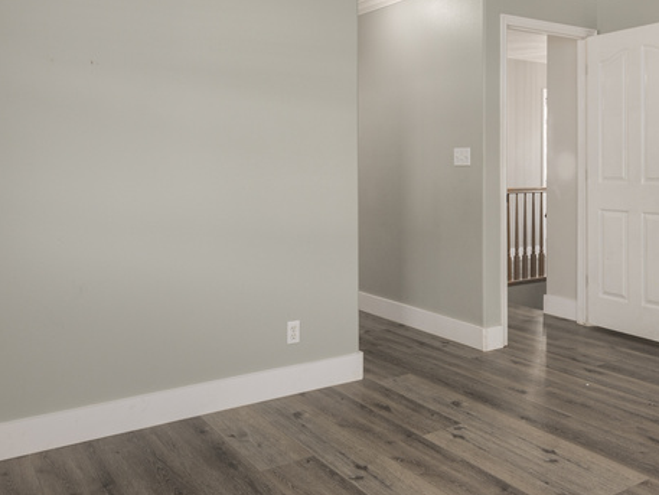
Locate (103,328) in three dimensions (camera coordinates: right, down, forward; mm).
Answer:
(-994, 343, 3180)

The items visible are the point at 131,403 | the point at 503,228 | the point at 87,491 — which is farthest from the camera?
the point at 503,228

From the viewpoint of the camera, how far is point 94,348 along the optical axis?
318 cm

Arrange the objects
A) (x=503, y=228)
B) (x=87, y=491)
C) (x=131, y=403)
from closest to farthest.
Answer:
(x=87, y=491), (x=131, y=403), (x=503, y=228)

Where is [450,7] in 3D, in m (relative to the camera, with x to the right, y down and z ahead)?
(0.85, -1.67, 4.37)

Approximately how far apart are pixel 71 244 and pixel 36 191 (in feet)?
0.89

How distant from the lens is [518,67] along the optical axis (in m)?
8.15

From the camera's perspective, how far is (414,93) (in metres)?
4.81

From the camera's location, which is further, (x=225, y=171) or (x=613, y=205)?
(x=613, y=205)

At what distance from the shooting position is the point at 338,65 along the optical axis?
144 inches

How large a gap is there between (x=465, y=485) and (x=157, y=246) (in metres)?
1.75

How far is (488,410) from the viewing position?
3335mm

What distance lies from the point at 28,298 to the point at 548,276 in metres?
3.84

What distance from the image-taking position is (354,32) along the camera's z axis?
12.1 feet

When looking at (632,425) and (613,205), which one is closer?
(632,425)

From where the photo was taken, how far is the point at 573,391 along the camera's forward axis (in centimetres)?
354

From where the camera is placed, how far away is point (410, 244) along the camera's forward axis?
496 centimetres

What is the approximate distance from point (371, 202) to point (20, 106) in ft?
9.83

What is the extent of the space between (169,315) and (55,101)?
110cm

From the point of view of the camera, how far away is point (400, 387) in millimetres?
3713

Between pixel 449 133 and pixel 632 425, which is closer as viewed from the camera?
pixel 632 425

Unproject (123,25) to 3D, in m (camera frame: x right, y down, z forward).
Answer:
(-0.93, -1.04, 3.09)

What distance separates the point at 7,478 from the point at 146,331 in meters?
0.76
